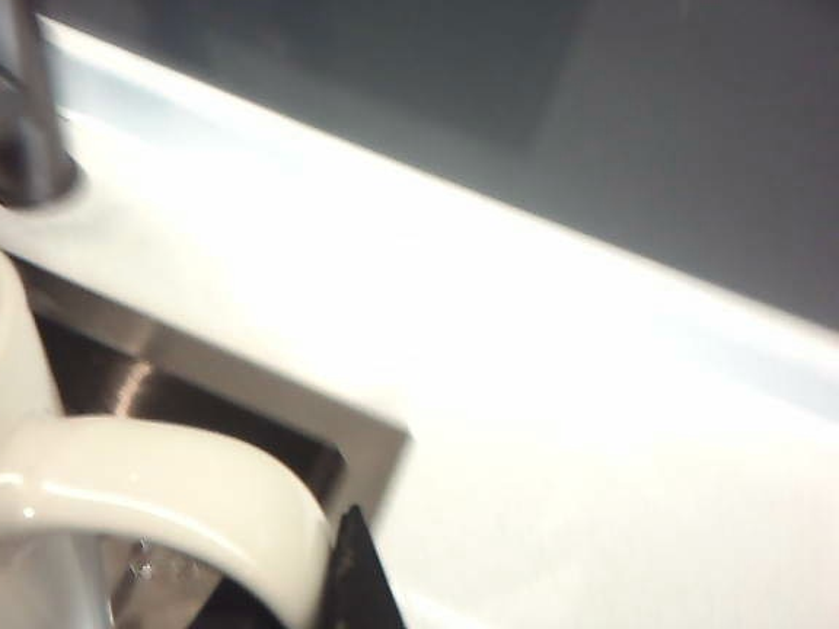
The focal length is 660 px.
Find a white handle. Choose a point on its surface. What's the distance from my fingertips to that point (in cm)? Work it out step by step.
Where the fingertips would meet: at (319, 535), depth ≈ 9.6 cm
White handle: at (195, 491), depth ≈ 7.9 cm
Forward = object depth − fingertip depth = 7.9 − 9.6 = -1.7 cm
Right of the fingertips ≈ -1.3 cm
Down from the fingertips ≈ -1.2 cm
Straight-line distance = √(forward² + right² + down²) = √((-1.7)² + (-1.3)² + (-1.2)²) = 2.5 cm
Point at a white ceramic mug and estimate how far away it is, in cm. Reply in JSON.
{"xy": [18, 484], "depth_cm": 7.4}
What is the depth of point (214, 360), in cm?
32.7
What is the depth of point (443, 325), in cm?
36.8
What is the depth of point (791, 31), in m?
0.24
